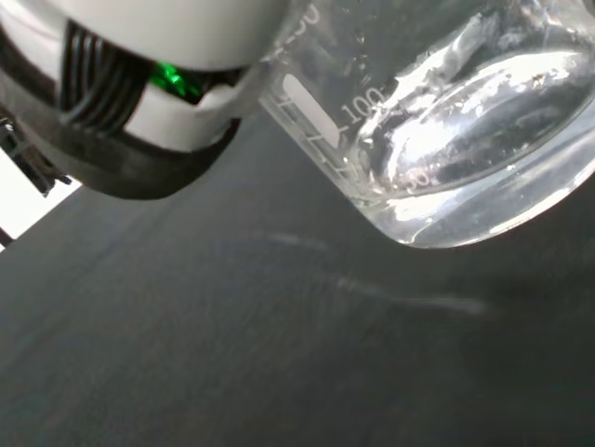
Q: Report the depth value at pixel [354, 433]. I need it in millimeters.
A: 138
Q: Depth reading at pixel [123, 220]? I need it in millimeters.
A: 400
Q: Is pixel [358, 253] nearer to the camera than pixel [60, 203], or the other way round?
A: pixel [358, 253]
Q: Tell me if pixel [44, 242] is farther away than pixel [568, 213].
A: Yes.
